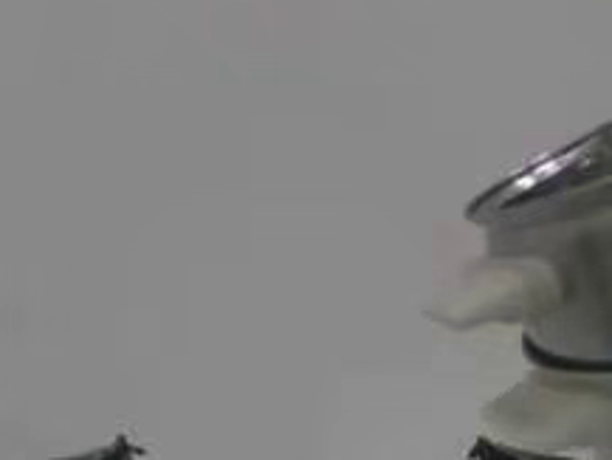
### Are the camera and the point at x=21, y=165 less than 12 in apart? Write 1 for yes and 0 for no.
0

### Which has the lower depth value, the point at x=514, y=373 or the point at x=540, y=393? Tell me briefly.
Going with the point at x=540, y=393.

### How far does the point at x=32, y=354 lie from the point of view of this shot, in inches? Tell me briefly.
25.0 in or so.

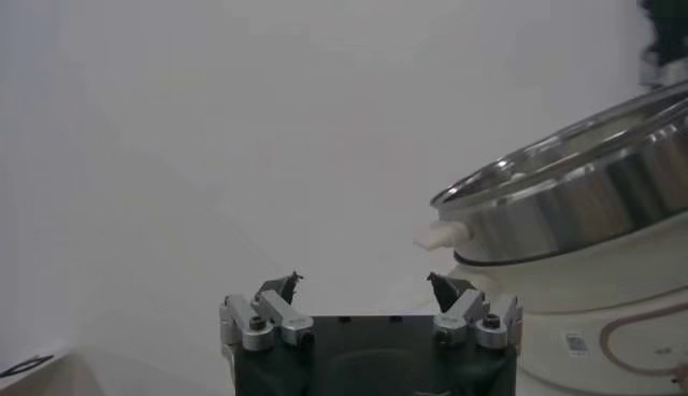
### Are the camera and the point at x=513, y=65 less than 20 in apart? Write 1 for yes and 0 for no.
0

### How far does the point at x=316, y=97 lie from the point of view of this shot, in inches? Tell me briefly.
26.3 in or so.

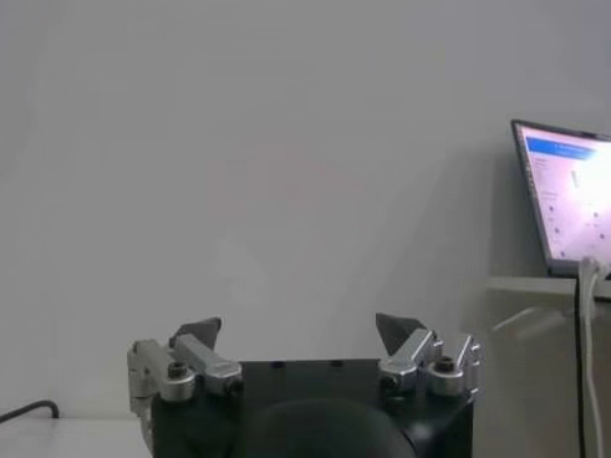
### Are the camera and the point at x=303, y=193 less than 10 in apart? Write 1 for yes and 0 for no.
0

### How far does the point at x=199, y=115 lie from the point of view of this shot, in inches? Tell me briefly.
22.7 in or so.

